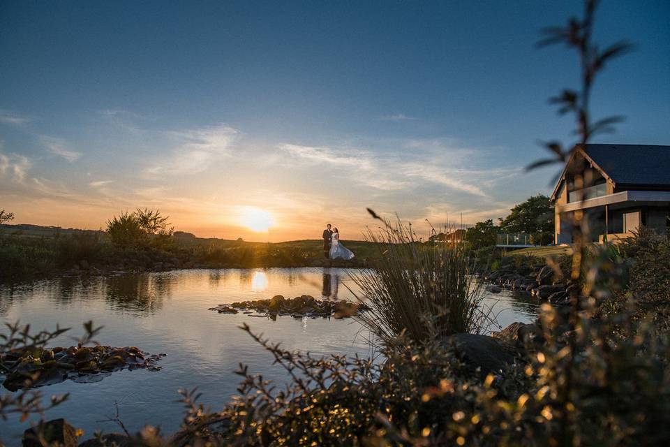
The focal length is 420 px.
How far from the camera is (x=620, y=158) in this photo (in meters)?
23.6

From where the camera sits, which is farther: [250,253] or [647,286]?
[250,253]

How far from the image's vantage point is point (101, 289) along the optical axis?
405 inches

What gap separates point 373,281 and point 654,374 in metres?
3.37

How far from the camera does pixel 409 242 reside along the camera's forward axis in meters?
4.29

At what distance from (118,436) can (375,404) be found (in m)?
1.85

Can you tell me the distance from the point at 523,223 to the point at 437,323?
5011cm

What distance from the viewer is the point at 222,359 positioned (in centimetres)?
475

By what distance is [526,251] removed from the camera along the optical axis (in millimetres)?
24078

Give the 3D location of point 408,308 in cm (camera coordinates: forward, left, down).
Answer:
(381, -67, 77)

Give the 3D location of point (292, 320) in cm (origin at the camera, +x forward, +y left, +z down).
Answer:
(742, 76, 170)

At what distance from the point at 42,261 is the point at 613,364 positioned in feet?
53.4

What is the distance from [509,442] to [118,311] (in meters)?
7.83

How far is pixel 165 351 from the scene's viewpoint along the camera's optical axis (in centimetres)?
511

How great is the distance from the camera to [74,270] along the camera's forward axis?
47.6 feet

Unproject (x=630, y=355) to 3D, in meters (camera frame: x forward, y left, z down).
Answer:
(0.87, -0.61, 0.27)

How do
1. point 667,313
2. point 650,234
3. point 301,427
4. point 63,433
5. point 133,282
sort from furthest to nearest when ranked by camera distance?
point 133,282 > point 650,234 > point 667,313 > point 63,433 > point 301,427

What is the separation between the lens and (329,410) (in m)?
1.69

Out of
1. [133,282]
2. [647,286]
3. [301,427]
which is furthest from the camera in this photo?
[133,282]

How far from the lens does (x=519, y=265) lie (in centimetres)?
1689

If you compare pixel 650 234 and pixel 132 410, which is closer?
pixel 132 410

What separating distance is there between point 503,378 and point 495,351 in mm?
919
